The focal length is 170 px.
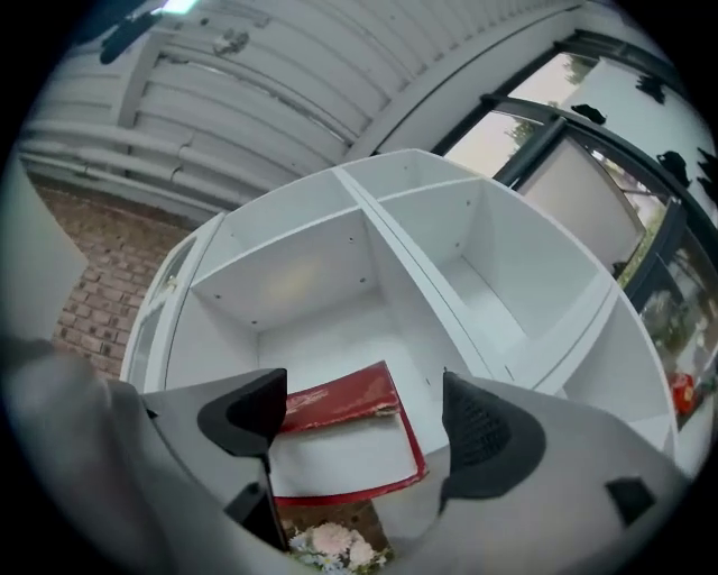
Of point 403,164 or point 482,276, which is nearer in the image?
point 482,276

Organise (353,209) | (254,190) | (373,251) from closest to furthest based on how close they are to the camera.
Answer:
(353,209)
(373,251)
(254,190)

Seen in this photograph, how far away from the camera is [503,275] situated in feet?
1.15

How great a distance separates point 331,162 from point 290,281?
1.45 meters

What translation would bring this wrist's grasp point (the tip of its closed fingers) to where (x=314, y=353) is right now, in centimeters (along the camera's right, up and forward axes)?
(-11.5, -11.4, 30.5)

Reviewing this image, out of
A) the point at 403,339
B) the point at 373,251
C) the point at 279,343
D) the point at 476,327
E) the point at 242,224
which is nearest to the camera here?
the point at 476,327

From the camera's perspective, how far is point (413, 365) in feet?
1.15

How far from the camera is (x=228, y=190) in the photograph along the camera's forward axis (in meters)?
0.85

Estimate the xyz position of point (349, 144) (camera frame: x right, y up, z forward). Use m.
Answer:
(-0.112, 1.264, 1.225)

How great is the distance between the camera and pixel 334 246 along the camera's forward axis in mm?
334

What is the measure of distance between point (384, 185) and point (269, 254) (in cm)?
47.0

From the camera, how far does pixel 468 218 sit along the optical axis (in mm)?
374

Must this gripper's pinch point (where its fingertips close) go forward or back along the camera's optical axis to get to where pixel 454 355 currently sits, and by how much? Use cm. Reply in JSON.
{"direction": "forward", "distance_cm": 3.2}

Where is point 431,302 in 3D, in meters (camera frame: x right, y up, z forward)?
(0.068, -0.014, 0.160)

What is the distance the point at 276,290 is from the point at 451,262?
49.3 cm

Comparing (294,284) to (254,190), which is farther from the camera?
(254,190)

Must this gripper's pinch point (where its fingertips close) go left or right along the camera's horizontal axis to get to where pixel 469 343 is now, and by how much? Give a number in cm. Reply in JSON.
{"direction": "right", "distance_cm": 10.1}

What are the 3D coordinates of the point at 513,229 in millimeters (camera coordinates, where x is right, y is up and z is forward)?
(320, 124, 278)

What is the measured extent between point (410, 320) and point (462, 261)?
0.34 m

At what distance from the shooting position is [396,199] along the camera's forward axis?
0.29 meters

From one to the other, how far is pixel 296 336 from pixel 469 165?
1.49m

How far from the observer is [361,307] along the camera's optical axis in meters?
0.46

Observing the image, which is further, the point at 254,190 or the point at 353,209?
the point at 254,190

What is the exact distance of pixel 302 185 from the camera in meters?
0.49

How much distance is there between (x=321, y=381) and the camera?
1.211 ft

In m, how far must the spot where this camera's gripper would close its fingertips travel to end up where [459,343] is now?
0.10

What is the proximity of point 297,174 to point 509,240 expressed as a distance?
1594mm
